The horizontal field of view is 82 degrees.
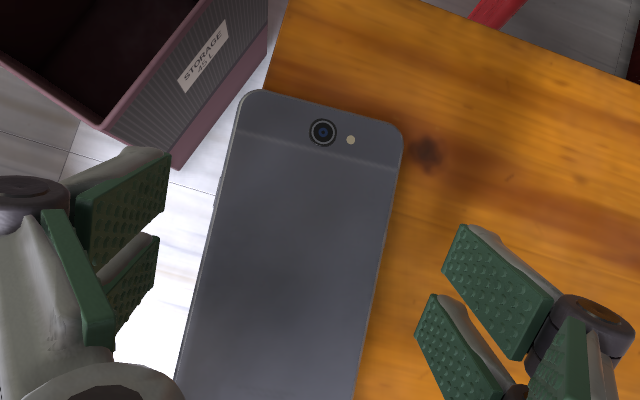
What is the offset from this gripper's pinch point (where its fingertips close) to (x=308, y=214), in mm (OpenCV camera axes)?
(0, -15, 34)

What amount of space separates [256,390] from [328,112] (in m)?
0.124

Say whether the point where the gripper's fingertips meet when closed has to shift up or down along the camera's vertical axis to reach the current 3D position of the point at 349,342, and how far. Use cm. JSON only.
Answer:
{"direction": "down", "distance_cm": 4.2}

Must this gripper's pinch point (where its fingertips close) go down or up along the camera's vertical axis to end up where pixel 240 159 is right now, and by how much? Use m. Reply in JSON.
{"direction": "up", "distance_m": 0.039}

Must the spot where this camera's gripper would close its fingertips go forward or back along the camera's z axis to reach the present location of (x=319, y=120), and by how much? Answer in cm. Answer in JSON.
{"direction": "forward", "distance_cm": 3.6}

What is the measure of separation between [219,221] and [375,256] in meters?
0.070

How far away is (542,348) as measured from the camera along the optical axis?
0.295 feet

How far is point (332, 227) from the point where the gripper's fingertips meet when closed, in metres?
0.038

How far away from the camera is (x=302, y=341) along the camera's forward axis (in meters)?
0.159

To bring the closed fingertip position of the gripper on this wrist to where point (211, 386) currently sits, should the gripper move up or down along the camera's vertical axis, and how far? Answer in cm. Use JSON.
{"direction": "down", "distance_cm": 5.6}

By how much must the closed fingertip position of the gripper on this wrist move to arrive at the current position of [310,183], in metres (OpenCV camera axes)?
(0.001, -0.029, 0.034)

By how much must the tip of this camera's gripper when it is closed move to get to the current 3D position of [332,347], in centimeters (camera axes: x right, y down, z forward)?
(1.0, 4.3, 3.3)

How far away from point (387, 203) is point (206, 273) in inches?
3.33

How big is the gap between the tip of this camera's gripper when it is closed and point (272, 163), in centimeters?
5.2

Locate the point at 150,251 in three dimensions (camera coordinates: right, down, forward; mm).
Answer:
(-55, 17, 120)

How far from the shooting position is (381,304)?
0.565 ft

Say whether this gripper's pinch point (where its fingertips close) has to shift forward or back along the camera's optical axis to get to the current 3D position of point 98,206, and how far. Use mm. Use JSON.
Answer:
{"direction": "back", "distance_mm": 51}

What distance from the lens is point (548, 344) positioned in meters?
0.089

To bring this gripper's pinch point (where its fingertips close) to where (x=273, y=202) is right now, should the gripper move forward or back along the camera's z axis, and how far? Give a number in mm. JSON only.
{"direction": "forward", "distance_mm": 32}

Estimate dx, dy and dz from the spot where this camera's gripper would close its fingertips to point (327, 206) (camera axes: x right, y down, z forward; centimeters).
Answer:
(0.8, -1.8, 3.5)
